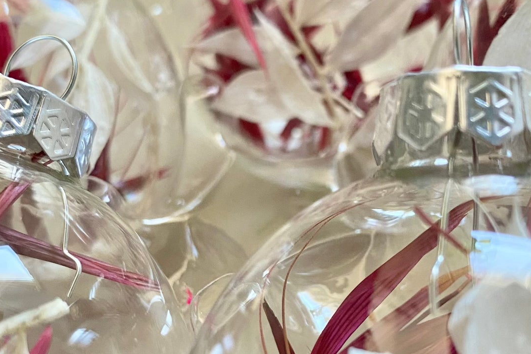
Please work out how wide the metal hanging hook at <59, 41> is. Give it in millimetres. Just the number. 11
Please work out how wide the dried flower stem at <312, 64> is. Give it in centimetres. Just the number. 0.2
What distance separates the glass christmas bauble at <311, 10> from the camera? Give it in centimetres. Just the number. 20.0
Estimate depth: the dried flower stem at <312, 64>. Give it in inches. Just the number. 7.9
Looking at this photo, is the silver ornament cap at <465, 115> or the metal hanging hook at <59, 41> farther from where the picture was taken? metal hanging hook
